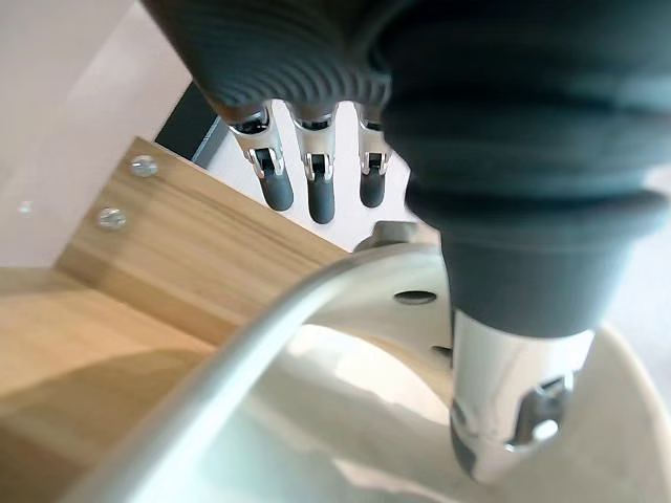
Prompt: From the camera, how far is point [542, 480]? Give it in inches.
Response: Point [542, 480] sits about 3.1 in away.

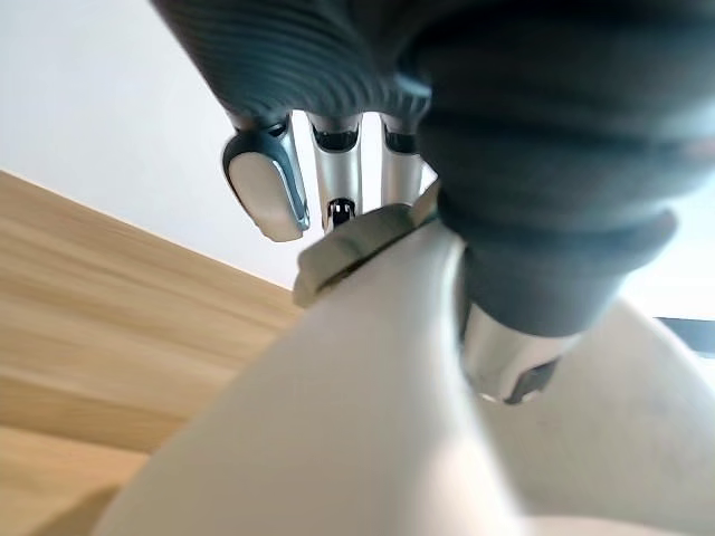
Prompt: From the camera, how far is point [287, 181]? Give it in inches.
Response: Point [287, 181] sits about 3.9 in away.

